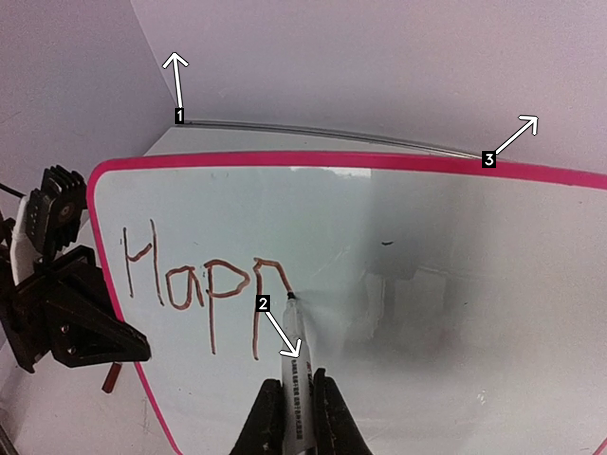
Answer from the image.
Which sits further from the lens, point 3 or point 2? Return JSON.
{"answer": "point 3"}
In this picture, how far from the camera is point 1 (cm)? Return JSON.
{"answer_cm": 62.1}
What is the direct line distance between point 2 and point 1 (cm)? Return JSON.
{"answer_cm": 72.5}
